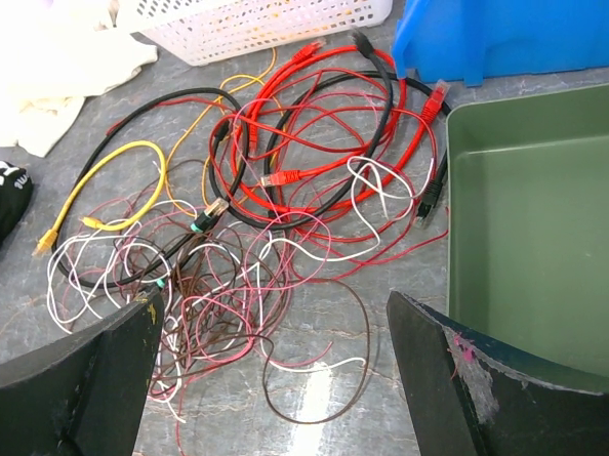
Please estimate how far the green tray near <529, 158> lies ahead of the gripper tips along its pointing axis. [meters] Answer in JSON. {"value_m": 0.179}
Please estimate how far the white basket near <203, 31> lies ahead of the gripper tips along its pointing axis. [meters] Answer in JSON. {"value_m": 0.414}
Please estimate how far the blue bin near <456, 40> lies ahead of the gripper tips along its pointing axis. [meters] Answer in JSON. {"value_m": 0.262}
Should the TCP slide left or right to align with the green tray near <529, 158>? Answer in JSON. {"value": "right"}
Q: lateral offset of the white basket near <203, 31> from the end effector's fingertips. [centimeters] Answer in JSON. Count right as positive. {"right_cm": -8.5}
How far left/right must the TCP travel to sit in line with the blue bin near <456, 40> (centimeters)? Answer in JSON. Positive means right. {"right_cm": 15.0}
